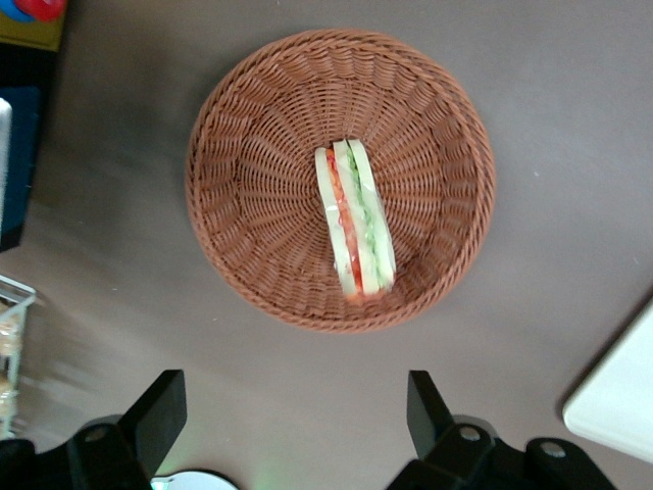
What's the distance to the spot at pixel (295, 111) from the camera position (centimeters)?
Somewhere near 38.7 centimeters.
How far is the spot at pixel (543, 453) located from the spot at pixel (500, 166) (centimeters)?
Around 35.5 centimeters, point to point.
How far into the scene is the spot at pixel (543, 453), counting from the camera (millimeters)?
95 millimeters, roughly.
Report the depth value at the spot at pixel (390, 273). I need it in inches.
Roughly 13.0 inches.
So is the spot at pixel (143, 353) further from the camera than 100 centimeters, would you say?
no
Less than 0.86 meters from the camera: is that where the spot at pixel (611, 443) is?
yes
